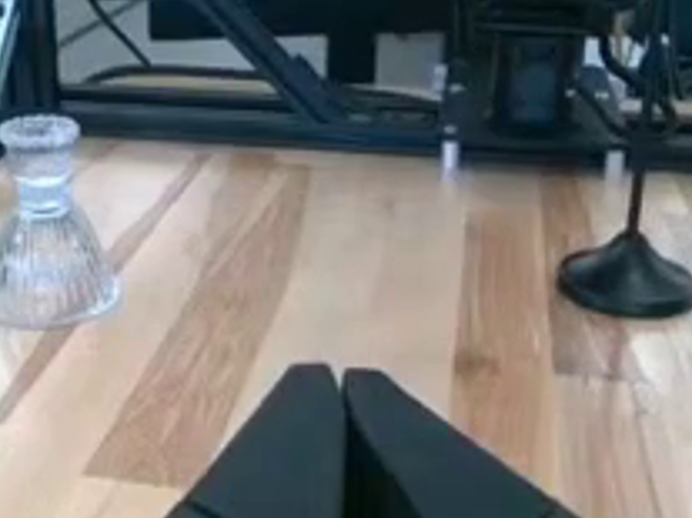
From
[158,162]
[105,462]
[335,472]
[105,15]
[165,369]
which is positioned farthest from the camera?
[105,15]

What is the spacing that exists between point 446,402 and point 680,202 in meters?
0.293

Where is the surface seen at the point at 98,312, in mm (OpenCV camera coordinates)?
(-122, 26, 530)

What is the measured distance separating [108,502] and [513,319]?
0.230 m

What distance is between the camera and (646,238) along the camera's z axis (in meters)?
0.639

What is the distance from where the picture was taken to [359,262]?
597mm

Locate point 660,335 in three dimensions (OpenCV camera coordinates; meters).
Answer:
(0.145, 0.036, 0.530)

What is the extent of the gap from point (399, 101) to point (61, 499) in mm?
484

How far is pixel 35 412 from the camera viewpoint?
0.444m

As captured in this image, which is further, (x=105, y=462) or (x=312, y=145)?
(x=312, y=145)

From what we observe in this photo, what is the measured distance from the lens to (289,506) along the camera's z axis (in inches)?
2.92

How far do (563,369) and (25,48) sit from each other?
469mm

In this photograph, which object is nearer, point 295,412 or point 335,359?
point 295,412

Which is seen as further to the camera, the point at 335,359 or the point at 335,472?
the point at 335,359

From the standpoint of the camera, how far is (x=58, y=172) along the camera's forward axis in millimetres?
512

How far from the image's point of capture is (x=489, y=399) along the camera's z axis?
472 millimetres

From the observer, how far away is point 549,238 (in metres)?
0.635

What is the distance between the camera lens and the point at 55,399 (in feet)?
1.494

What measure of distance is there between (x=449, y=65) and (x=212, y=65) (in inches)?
7.63

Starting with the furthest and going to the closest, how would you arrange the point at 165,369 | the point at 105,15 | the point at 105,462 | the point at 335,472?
the point at 105,15, the point at 165,369, the point at 105,462, the point at 335,472

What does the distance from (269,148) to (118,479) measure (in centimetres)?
40.1

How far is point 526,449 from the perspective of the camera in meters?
0.438

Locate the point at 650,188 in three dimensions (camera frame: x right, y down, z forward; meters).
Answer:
(0.191, -0.045, 0.717)
